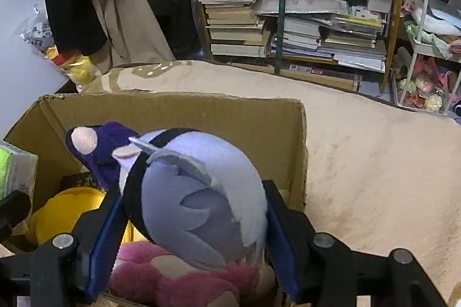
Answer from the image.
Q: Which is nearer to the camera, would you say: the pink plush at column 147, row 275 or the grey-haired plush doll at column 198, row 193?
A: Between the pink plush at column 147, row 275 and the grey-haired plush doll at column 198, row 193, the one that comes first in depth is the grey-haired plush doll.
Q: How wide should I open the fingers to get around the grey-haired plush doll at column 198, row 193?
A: The grey-haired plush doll at column 198, row 193 is approximately 4.7 centimetres in width.
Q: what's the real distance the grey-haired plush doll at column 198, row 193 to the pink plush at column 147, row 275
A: Between the grey-haired plush doll at column 198, row 193 and the pink plush at column 147, row 275, the distance is 10.8 centimetres.
